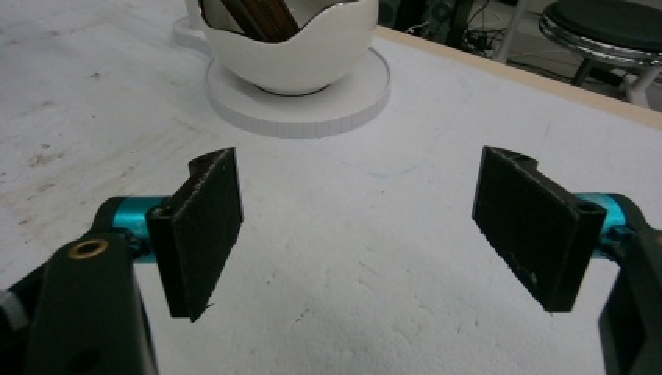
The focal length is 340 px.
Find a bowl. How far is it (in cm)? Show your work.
Location: (291, 66)
Endpoints: (211, 47), (369, 47)
Apparent span = 369 − 211 = 158 px
True span ≈ 11.6 cm
Distance from the camera = focal length × true span / apparent span = 340 × 11.6 / 158 = 25.0 cm
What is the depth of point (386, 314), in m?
0.171
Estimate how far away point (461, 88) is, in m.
0.322
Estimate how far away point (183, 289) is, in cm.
7.8
